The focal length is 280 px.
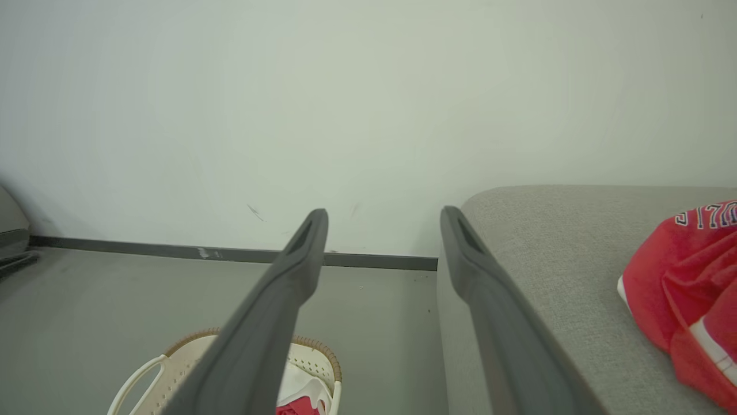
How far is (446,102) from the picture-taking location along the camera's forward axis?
1.677 feet

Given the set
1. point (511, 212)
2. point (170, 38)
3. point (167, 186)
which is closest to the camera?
point (511, 212)

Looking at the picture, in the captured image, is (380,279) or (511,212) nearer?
(511,212)

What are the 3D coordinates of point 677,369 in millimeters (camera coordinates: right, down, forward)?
(222, 100, 192)

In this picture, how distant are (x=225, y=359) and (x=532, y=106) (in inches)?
23.42

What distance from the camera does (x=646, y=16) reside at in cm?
39.1

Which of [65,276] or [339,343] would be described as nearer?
[339,343]

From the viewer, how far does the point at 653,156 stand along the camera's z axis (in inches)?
20.44

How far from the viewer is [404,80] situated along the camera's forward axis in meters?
0.495

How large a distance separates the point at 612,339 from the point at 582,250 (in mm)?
110

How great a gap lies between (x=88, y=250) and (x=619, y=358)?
4.166ft

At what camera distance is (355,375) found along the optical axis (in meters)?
0.576

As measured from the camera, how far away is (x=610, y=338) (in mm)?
230

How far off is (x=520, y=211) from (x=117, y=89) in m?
0.770

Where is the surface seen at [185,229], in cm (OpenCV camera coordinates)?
(-49.7, -0.3, 77.3)

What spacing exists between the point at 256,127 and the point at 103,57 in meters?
0.305

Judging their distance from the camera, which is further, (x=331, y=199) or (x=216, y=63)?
(x=331, y=199)

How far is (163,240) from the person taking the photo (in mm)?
809

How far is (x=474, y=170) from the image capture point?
58.6 cm

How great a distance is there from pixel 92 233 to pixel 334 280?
0.743m

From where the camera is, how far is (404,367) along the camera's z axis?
586 mm

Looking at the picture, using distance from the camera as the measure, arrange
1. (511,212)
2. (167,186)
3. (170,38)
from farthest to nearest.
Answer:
(167,186), (170,38), (511,212)

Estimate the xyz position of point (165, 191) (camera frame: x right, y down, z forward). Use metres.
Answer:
(-0.501, -0.096, 0.698)
